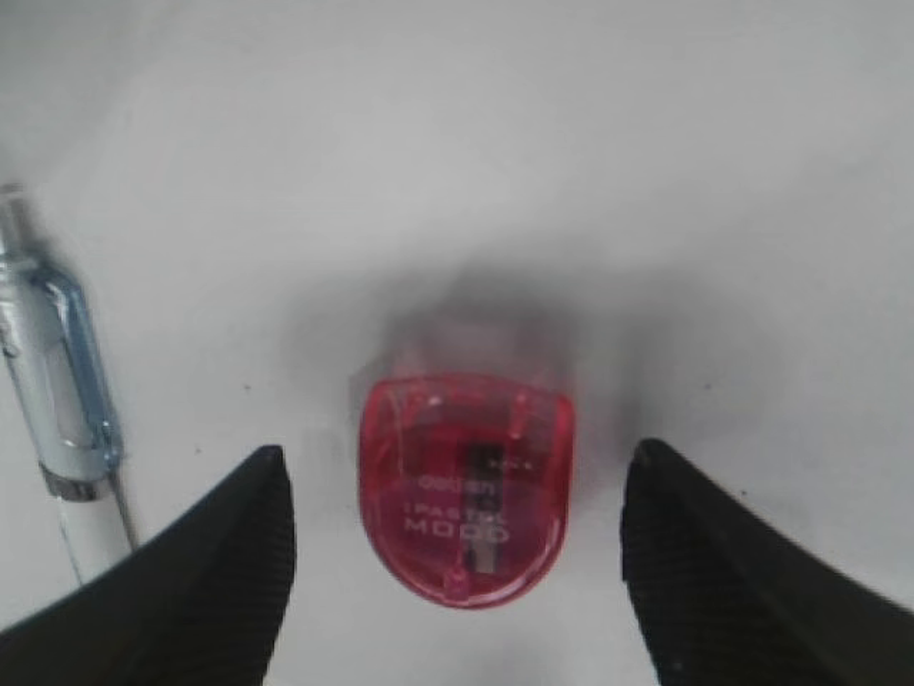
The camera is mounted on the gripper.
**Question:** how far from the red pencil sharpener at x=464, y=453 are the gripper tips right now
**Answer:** 0.005 metres

